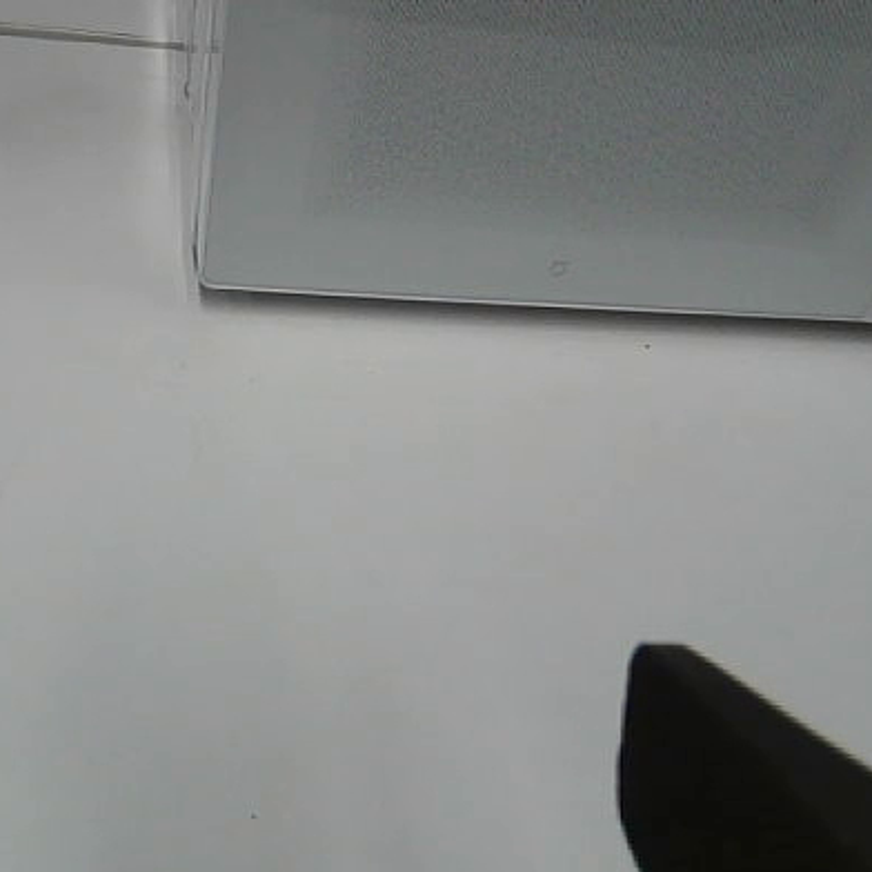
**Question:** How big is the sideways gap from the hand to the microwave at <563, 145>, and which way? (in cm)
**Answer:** 12.2 cm to the right

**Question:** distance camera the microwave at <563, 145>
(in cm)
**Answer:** 47.3 cm

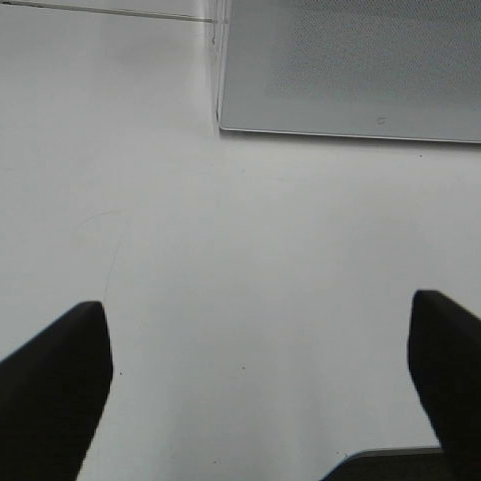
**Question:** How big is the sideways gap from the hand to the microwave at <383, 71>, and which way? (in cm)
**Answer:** 12.4 cm to the right

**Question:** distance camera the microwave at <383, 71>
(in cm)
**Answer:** 47.8 cm

